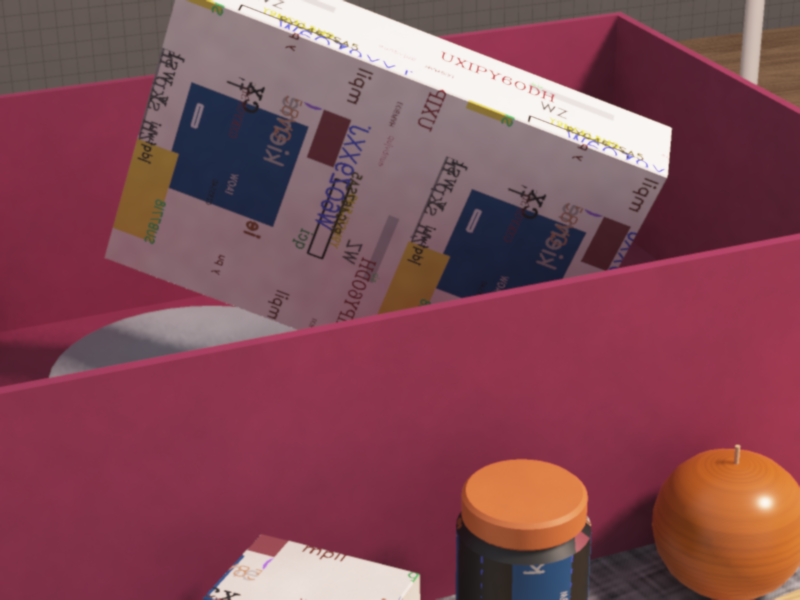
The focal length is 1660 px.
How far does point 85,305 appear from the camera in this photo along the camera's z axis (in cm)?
116.1

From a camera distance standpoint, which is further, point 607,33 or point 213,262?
point 607,33

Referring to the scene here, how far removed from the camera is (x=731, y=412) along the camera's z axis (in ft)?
2.941

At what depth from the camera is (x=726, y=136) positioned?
1119 millimetres

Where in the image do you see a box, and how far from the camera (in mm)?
(368, 167), 938 mm

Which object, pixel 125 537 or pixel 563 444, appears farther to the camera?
pixel 563 444

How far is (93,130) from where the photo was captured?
1111 mm

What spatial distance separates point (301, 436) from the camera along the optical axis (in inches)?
31.35

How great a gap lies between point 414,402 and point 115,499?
15.2 centimetres

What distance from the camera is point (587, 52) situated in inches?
48.53

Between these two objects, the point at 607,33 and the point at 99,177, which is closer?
the point at 99,177

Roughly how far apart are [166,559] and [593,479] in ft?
0.759

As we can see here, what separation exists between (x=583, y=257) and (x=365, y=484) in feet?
0.693

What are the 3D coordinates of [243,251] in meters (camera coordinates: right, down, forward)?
(-0.093, -0.029, 0.991)

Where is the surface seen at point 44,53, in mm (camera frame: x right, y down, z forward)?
(-828, -574, 3869)

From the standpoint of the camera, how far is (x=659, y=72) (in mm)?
1187

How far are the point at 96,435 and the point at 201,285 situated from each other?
269 millimetres

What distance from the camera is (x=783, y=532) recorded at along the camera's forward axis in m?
0.830
